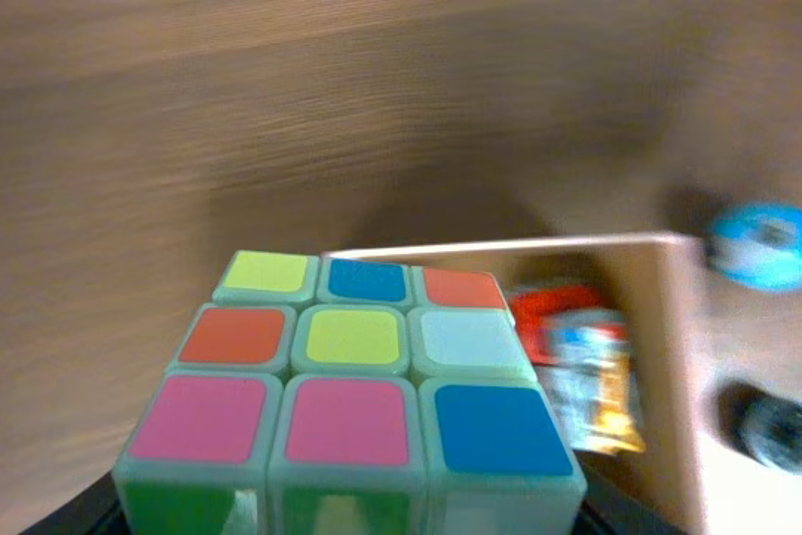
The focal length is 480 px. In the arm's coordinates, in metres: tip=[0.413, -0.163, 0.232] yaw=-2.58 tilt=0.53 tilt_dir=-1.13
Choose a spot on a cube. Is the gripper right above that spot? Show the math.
Cube: pixel (346, 461)
Where the gripper would land: (348, 439)
Gap right in the image ≈ -0.002 m
Gap up in the image ≈ 0.007 m (measured parallel to the ground, though from here the point appears below the landing spot)
Image right, in the arm's axes = (cos(yaw), sin(yaw)) = (cos(-2.58), sin(-2.58)) = (-0.846, -0.533)
Image up, in the arm's axes = (-sin(yaw), cos(yaw)) = (0.533, -0.846)
Move = gap right × image right + gap up × image up = -0.002 × (-0.846, -0.533) + 0.007 × (0.533, -0.846) = (0.005, -0.005) m
Goal = tip + move = (0.413, -0.163) + (0.005, -0.005) = (0.418, -0.168) m
Distance to move = √(0.005² + (-0.005)²) = 0.007 m
Lined up (within 0.02 m)? 0.007 < 0.02, so yes
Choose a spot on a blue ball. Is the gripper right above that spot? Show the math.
Blue ball: pixel (770, 254)
Where the gripper would land: (348, 439)
Gap right in the image ≈ 0.291 m
Gap up in the image ≈ 0.062 m
Image right, in the arm's axes = (cos(yaw), sin(yaw)) = (cos(-2.58), sin(-2.58)) = (-0.846, -0.533)
Image up, in the arm's axes = (-sin(yaw), cos(yaw)) = (0.533, -0.846)
Move = gap right × image right + gap up × image up = 0.291 × (-0.846, -0.533) + 0.062 × (0.533, -0.846) = (-0.213, -0.208) m
Goal = tip + move = (0.413, -0.163) + (-0.213, -0.208) = (0.200, -0.371) m
Distance to move = √((-0.213)² + (-0.208)²) = 0.298 m
Lined up (within 0.02 m)? 0.298 ≥ 0.02, so no
